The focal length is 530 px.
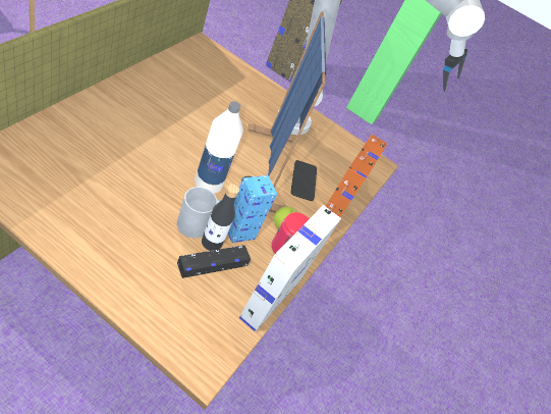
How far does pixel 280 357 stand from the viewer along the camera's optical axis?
6.635ft

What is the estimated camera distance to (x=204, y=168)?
4.942 ft

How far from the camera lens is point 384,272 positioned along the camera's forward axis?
245.9 cm

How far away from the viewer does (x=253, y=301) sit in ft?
4.16

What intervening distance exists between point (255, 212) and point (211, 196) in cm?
13.2

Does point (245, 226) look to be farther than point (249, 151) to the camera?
No

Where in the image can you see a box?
(288,266)

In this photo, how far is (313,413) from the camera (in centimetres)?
192.7

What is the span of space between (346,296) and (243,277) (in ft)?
3.23

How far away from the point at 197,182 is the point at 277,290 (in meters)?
0.51

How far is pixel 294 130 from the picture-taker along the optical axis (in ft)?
6.05

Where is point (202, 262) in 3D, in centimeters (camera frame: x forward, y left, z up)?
(136.5, 19.1, -14.4)

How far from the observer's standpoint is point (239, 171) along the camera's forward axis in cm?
166.7

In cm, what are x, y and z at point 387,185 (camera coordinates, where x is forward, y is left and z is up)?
(285.8, -59.3, 11.7)

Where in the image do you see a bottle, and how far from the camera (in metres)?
(220,220), 1.343 metres

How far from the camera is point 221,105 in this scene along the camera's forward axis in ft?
6.05

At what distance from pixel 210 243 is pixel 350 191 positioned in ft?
1.33
